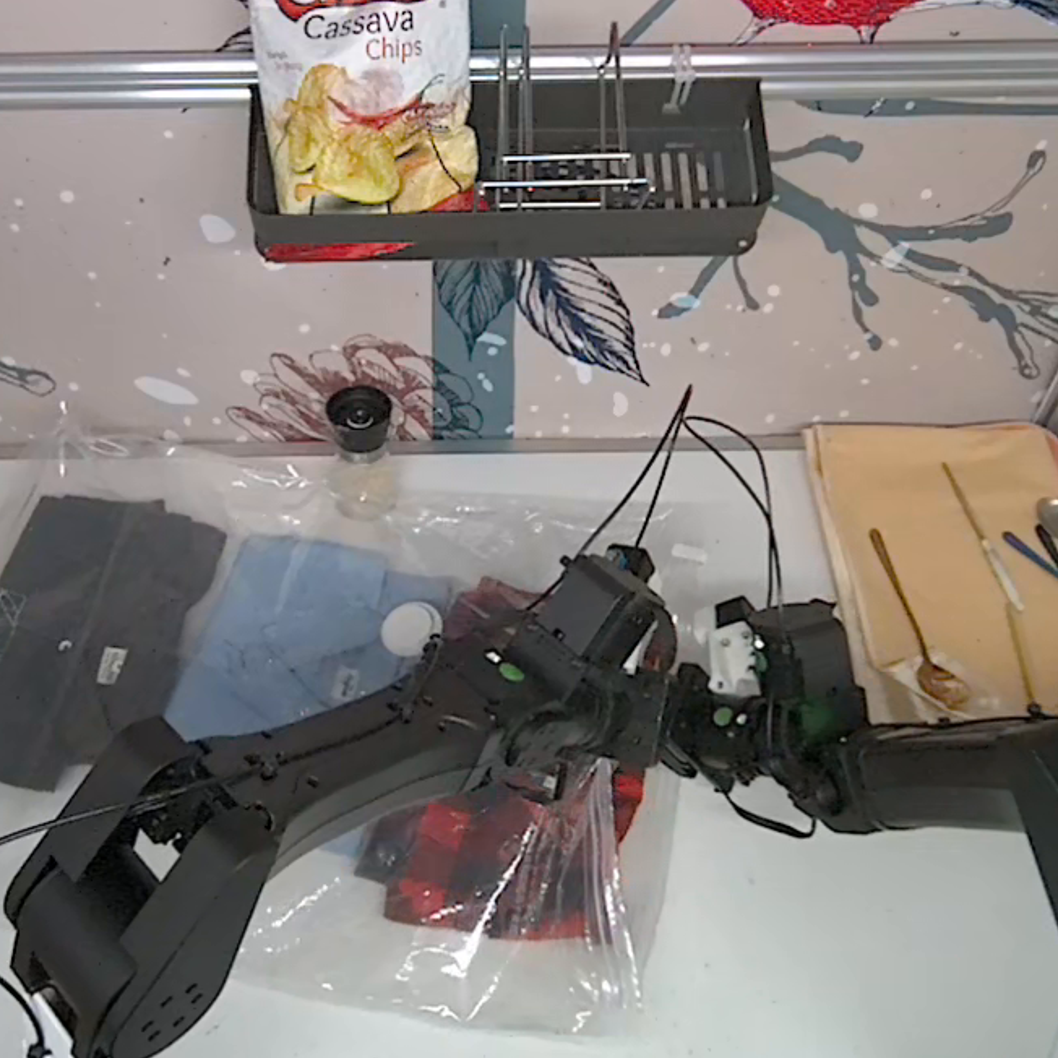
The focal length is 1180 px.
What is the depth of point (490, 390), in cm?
125.4
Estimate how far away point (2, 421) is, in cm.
126.2
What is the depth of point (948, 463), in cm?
120.9
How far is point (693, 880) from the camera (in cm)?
92.9
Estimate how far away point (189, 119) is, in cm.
102.6
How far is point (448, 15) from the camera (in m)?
0.839
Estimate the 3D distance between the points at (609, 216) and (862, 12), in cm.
27.4
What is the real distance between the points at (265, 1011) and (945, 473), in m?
0.842
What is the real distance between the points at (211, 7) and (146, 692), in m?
0.559
